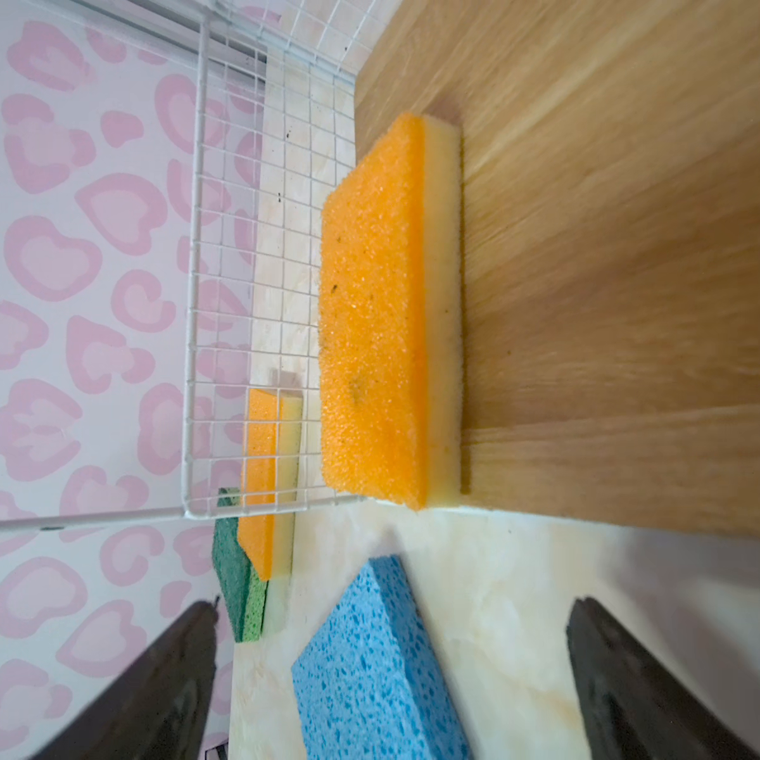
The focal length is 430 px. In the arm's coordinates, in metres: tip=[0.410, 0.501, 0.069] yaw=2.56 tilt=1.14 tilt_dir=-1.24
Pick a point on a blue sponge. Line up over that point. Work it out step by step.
Blue sponge: at (374, 703)
Spot straight below the gripper: (547, 583)
Gap right in the image ≈ -0.072 m
Gap up in the image ≈ -0.058 m
Image right, in the arm's axes = (cos(yaw), sin(yaw)) = (cos(2.56), sin(2.56)) = (-0.836, 0.549)
Image up, in the arm's axes = (-sin(yaw), cos(yaw)) = (-0.549, -0.836)
Move = gap right · image right + gap up · image up = -0.072 · (-0.836, 0.549) + (-0.058) · (-0.549, -0.836) = (0.092, 0.009) m
Goal = tip + move = (0.410, 0.501) + (0.092, 0.009) = (0.502, 0.510) m
Length of the move = √(0.092² + 0.009²) = 0.092 m
Lined up before the move (within 0.02 m)? 0.092 ≥ 0.02, so no
